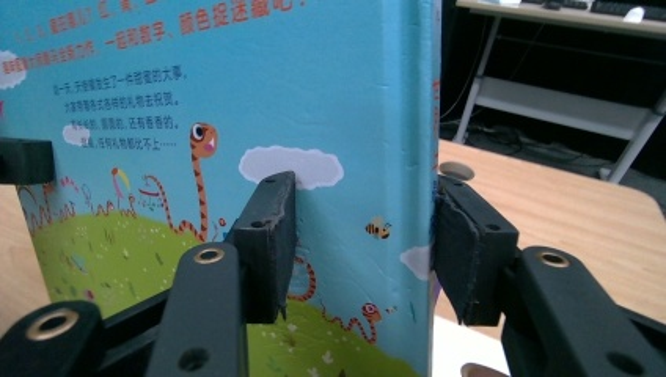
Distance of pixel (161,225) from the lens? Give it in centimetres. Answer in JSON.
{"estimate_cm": 15.7}
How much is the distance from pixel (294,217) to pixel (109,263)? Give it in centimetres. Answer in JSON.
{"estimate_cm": 15.0}
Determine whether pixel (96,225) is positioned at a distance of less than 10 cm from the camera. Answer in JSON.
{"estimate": false}
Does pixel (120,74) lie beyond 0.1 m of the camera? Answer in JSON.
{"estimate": true}
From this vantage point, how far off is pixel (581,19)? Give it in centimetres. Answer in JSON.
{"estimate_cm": 114.6}
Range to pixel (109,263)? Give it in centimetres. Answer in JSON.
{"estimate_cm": 18.9}
